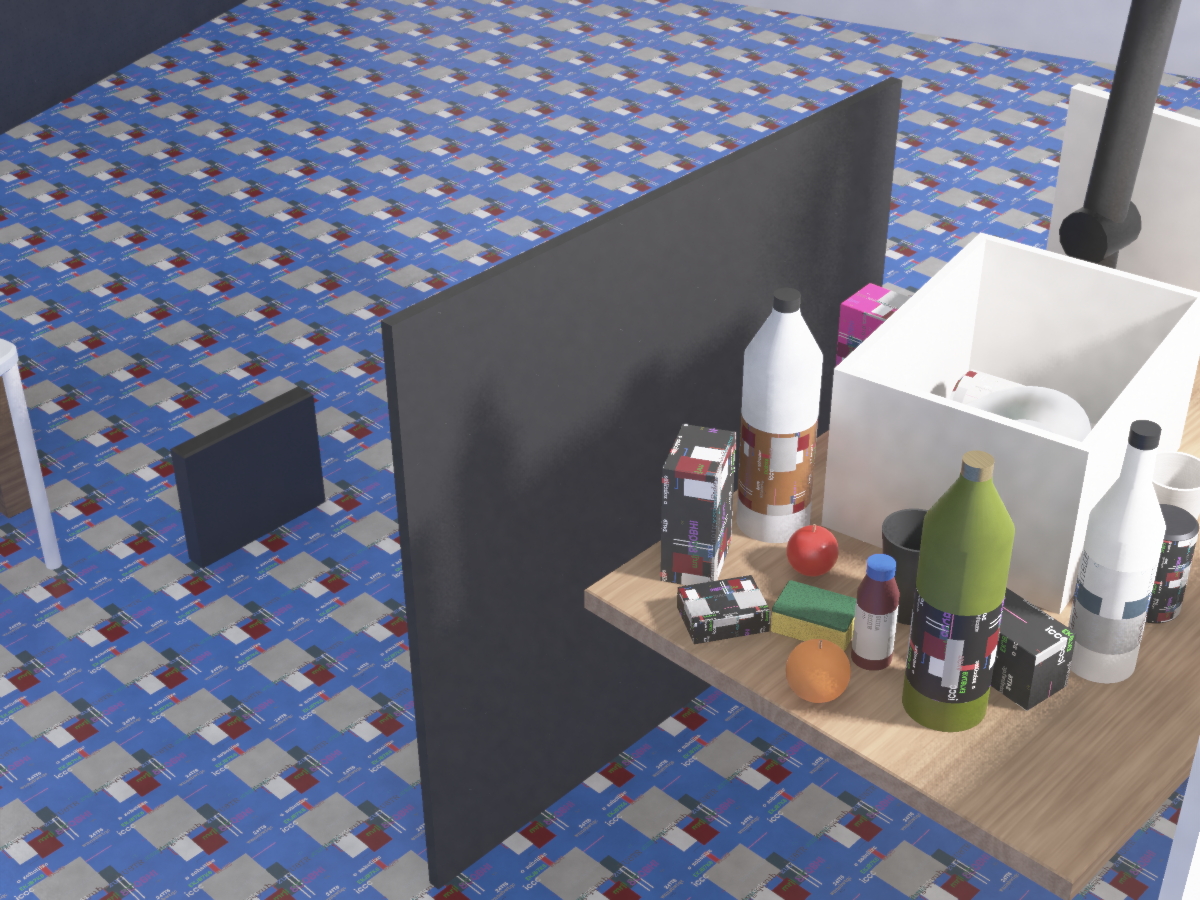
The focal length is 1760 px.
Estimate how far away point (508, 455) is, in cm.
230.3
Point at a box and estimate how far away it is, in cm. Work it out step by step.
Position in the image: (723, 609)
Edge pixels: (681, 616), (765, 602)
Apparent size = √((765 − 681)² + (616 − 602)²) = 85 px
True size ≈ 9.5 cm
Depth = focal length × true size / apparent size = 1760 × 9.5 / 85 = 196.7 cm
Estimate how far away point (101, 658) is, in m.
3.014
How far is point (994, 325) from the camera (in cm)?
229.8
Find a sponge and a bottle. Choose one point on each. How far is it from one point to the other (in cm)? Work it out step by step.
Sponge: at (814, 614), depth ≈ 191.7 cm
Bottle: at (778, 424), depth ≈ 198.7 cm
Offset across the image ≈ 21.0 cm
Depth offset = 198.7 − 191.7 = 7.0 cm
Distance = √(offset across the image² + depth offset²) = √(21.0² + 7.0²) = 22.1 cm
